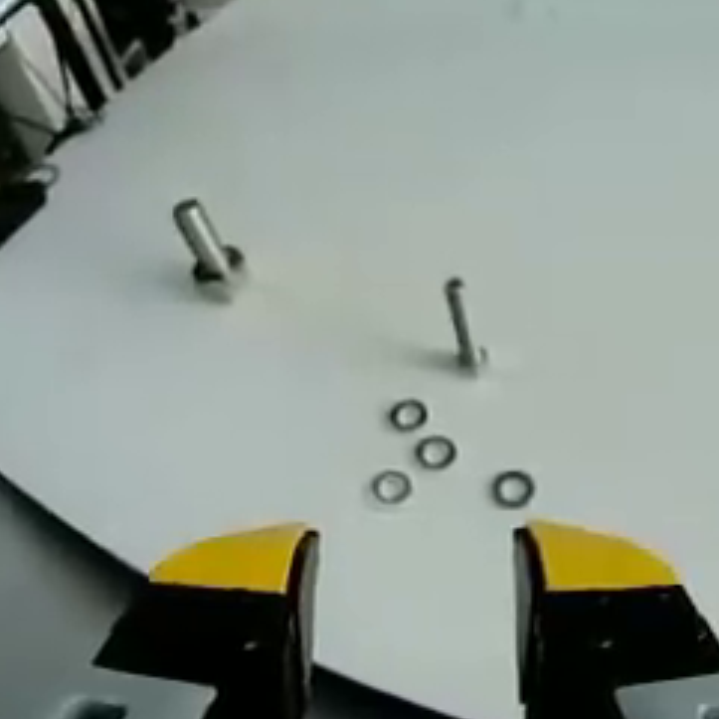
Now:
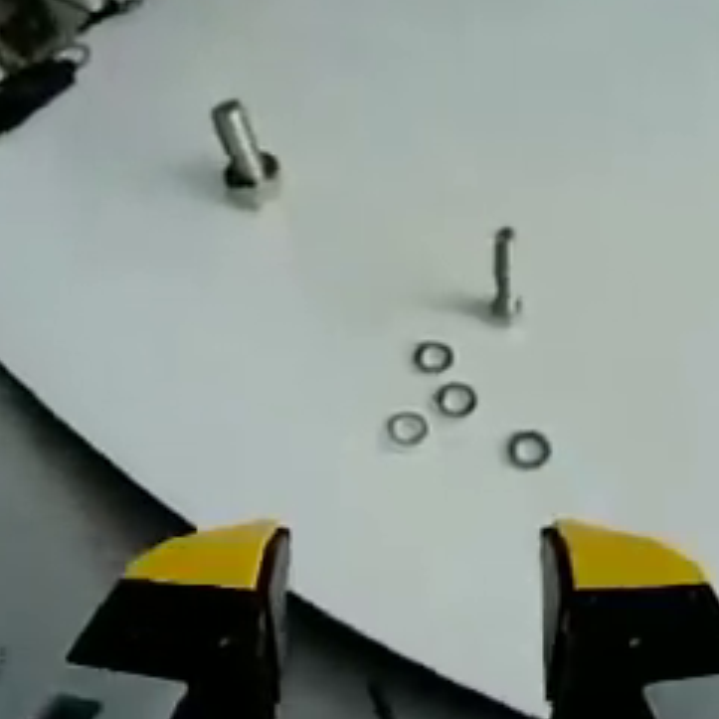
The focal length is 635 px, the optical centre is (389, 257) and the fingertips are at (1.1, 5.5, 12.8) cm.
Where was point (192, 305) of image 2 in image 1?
[176, 398]
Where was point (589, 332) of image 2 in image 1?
[558, 367]
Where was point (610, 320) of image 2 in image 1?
[577, 352]
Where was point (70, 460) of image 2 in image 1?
[84, 570]
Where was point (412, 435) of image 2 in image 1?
[396, 493]
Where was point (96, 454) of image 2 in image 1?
[104, 554]
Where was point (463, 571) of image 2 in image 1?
[458, 618]
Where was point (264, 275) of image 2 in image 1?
[238, 362]
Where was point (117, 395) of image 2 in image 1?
[116, 494]
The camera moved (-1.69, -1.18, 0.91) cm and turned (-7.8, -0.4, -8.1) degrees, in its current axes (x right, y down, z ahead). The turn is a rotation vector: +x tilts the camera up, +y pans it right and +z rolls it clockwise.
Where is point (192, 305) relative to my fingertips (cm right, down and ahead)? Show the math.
Same point in image 1: (176, 398)
Lens distortion: too large to triangulate
Estimated depth ≈ 34.2 cm
Right of the camera ≈ -11.0 cm
Down from the camera ≈ 2.7 cm
Offset = (right, down, depth) − fingertips = (-11.0, 2.7, 34.2) − (1.1, 5.5, 12.8) = (-12.1, -2.8, 21.4) cm
Between the fingers? no
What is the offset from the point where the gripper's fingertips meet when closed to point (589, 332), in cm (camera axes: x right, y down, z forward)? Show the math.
Same point in image 1: (558, 367)
Lens distortion: small
With the camera's turn undone = (558, 367) rotated by (7.8, 0.4, 8.1) degrees = (549, 302)
Parallax in x = 549 − 589 = -40 px
Pixels from centre = 549 − 389 = 160 px
Depth = (focal length × move right − pixels from centre × move ahead) / parallax = (635 × (-1.69) − 160 × 0.91) / (-40) = (-1073.15 − 145.6) / (-40) = -1218.75 / (-40) = 30.5 cm
Right of the camera ≈ 10.0 cm
Down from the camera ≈ 3.7 cm
Offset = (right, down, depth) − fingertips = (10.0, 3.7, 30.5) − (1.1, 5.5, 12.8) = (8.9, -1.8, 17.7) cm
Between the fingers? no
